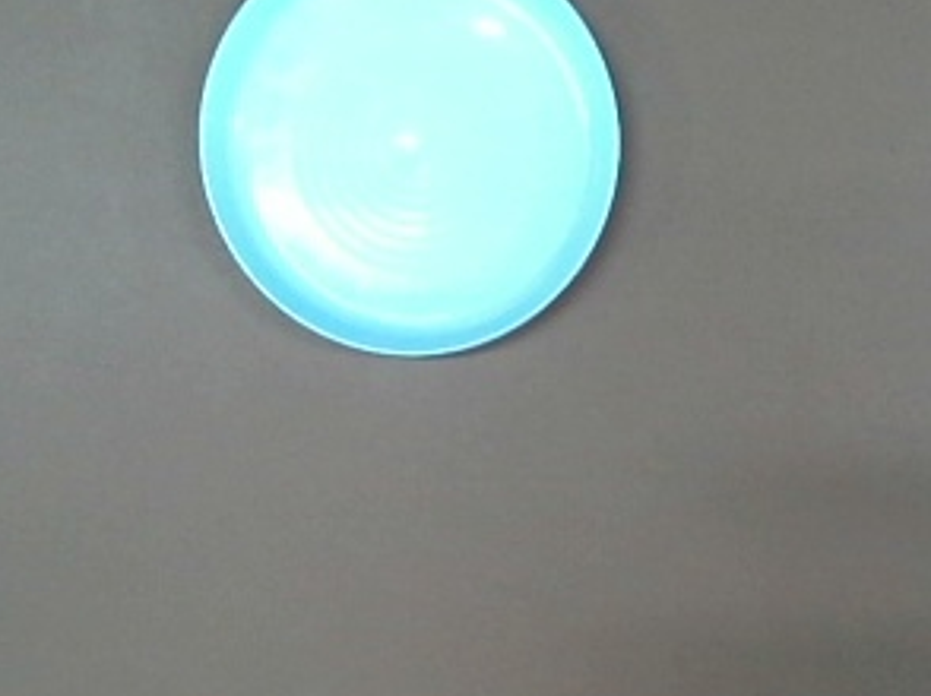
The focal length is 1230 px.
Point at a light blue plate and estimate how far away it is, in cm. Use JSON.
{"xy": [410, 109], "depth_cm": 54.9}
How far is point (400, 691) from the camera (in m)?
0.59
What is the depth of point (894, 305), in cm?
57.4
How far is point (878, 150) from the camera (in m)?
0.56
